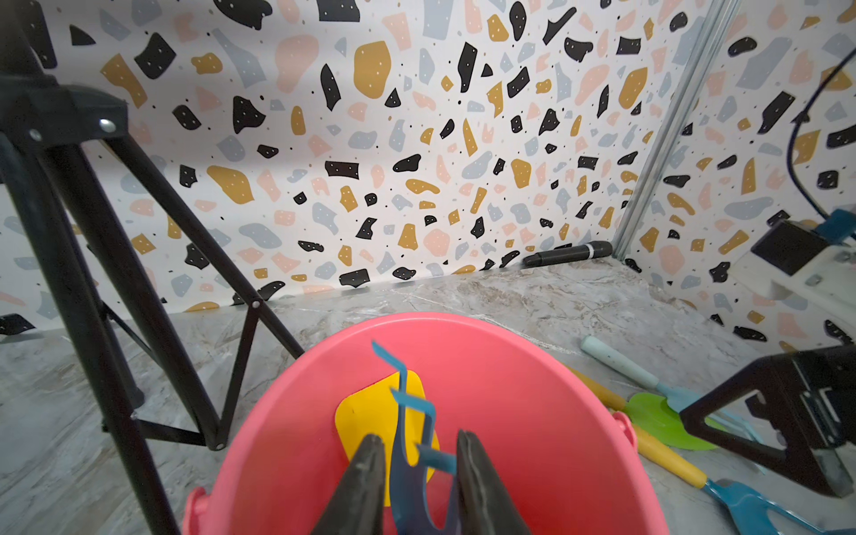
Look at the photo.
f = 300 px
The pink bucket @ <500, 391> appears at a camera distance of 9 inches.
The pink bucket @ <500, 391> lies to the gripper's right.
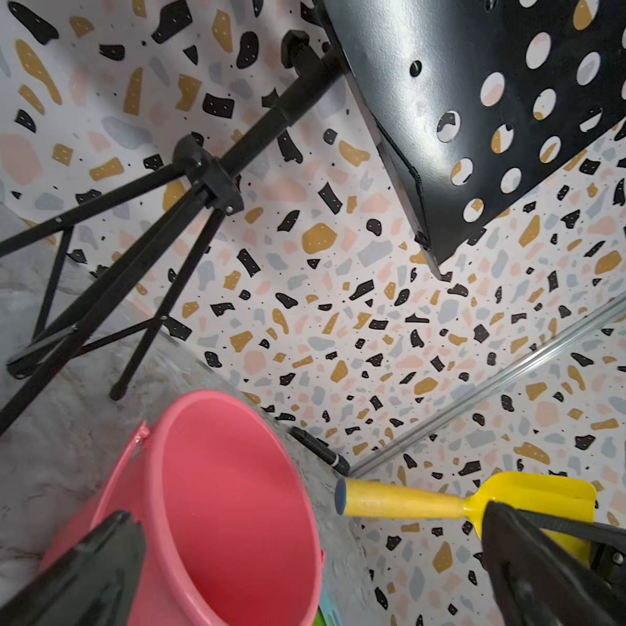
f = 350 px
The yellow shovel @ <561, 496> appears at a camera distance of 11 inches.
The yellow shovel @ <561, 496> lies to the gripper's right.
